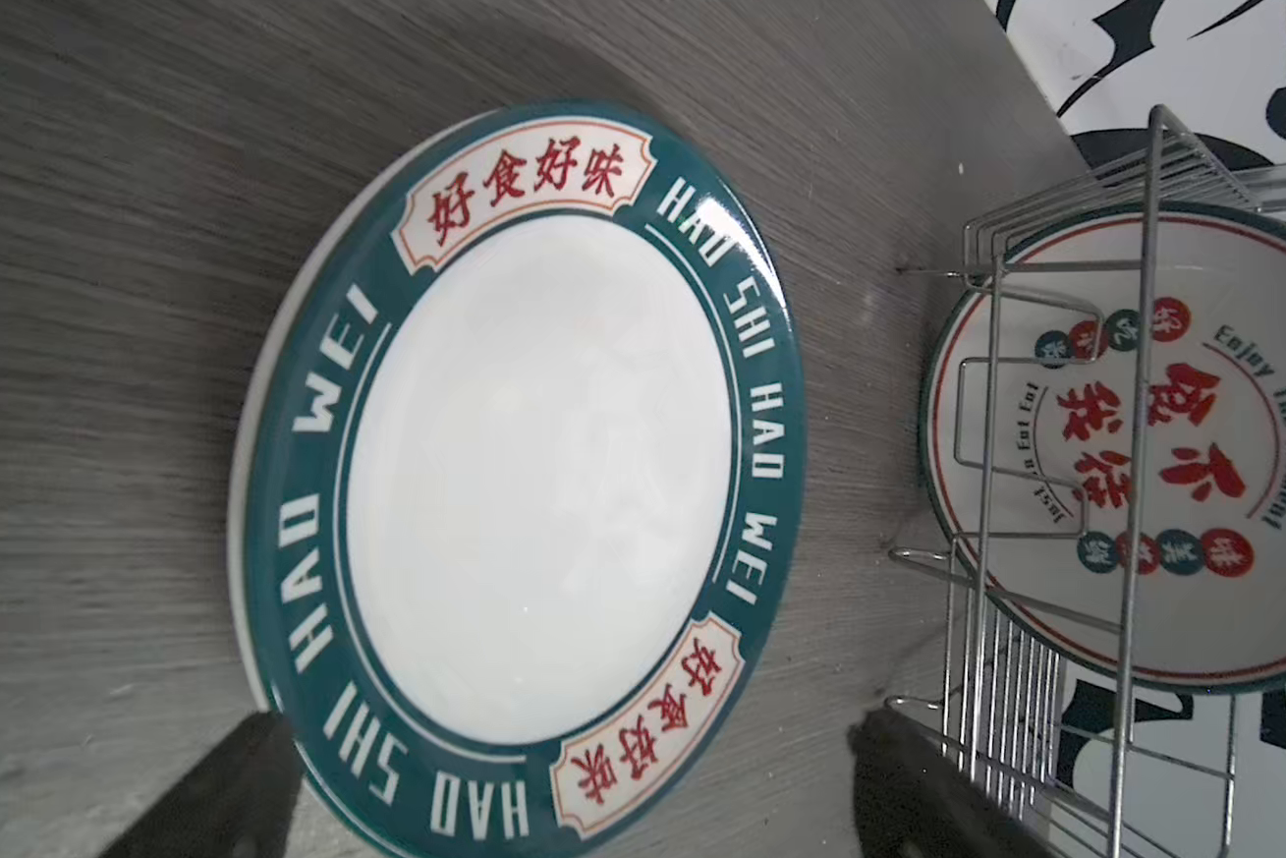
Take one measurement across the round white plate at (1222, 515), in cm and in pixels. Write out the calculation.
Actual size ~ 18.0 cm
Edges: (1212, 690), (1241, 211)
Size in pixels = sqrt((1241 - 1212)**2 + (690 - 211)**2) = 480 px
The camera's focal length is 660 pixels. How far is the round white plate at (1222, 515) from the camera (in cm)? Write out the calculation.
Depth = focal length * actual size / size in pixels = 660 * 18.0 / 480 = 24.8 cm
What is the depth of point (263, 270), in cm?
15.6
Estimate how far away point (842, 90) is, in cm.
31.9
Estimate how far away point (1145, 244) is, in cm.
26.3
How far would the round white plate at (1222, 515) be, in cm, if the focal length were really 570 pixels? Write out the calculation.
Depth = focal length * actual size / size in pixels = 570 * 18.0 / 480 = 21.4 cm
